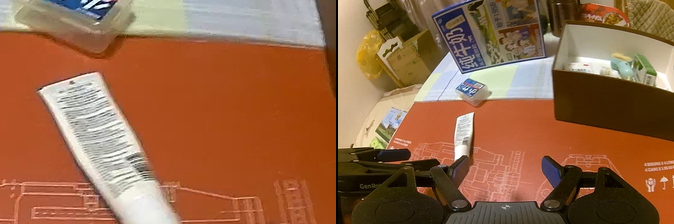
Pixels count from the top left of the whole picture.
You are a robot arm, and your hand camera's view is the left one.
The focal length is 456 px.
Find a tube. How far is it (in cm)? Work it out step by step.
Location: (110, 158)
Endpoints: (85, 177), (142, 148)
Size in the image = sqrt((142 - 85)^2 + (177 - 148)^2) = 64 px
Actual size ≈ 4.0 cm
Distance from the camera = focal length * actual size / size in the image = 456 * 4.0 / 64 = 28.5 cm
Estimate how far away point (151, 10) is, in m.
0.371
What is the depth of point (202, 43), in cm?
36.2
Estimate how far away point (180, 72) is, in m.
0.340
